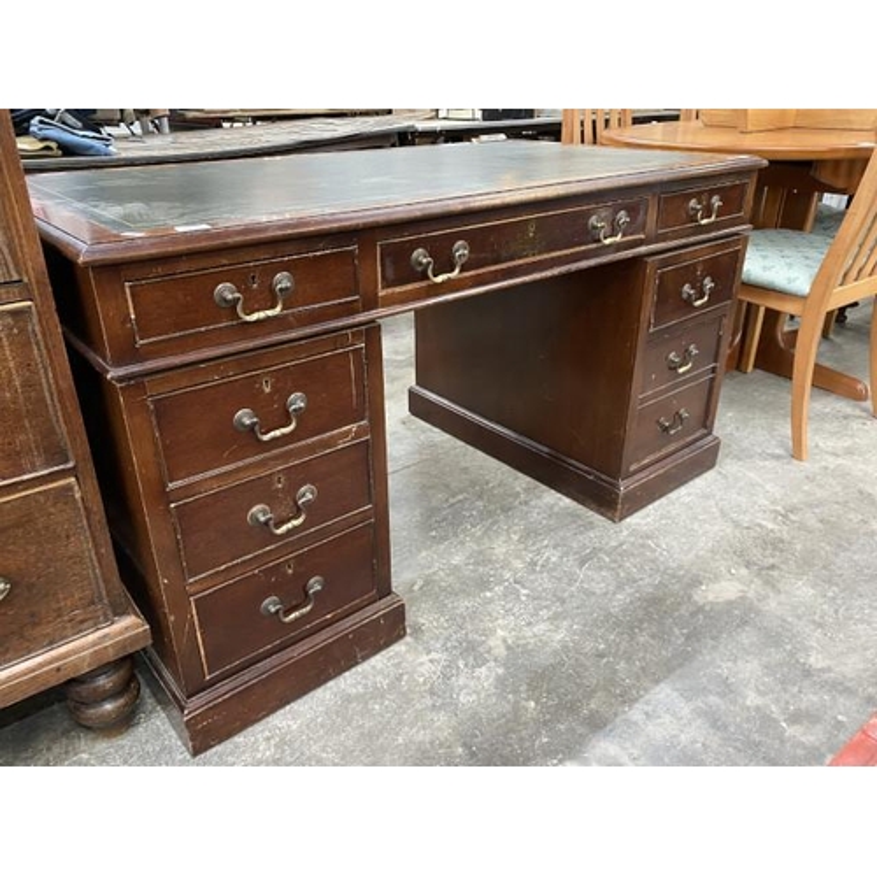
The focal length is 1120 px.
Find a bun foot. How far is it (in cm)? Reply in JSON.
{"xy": [104, 695], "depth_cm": 193.7}
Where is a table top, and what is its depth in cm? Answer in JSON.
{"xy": [328, 193], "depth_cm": 197.2}
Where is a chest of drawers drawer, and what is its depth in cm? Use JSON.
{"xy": [506, 248], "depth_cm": 205.0}
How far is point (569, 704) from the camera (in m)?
2.07
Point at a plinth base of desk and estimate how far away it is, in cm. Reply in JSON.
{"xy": [563, 467], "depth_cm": 271.1}
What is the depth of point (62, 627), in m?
1.83
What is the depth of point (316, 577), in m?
2.03
